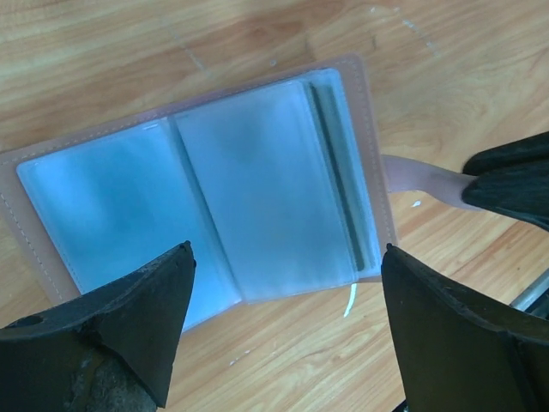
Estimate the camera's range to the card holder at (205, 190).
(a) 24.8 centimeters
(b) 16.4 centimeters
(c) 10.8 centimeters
b

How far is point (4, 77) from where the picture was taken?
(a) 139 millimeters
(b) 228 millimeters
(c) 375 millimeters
a

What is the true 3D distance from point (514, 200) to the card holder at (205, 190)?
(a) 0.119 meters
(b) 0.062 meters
a

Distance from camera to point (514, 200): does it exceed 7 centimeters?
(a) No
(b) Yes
b

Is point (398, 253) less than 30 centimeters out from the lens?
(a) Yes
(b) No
a

